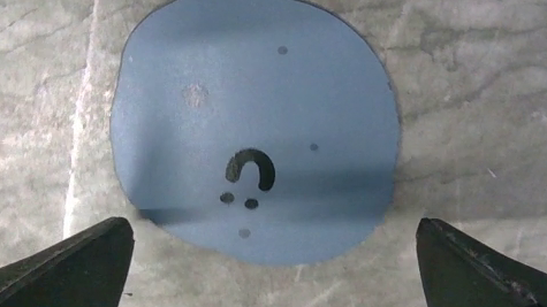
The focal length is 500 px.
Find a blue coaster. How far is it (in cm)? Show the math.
Position in the image: (253, 119)
Edges: (115, 99), (397, 154)
Size in pixels = sqrt((397 - 115)^2 + (154 - 99)^2) = 287 px
True size ≈ 8.1 cm
Depth = focal length * true size / size in pixels = 500 * 8.1 / 287 = 14.1 cm
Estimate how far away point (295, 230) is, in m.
0.160
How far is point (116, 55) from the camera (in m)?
0.133
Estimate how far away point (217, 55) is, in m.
0.132
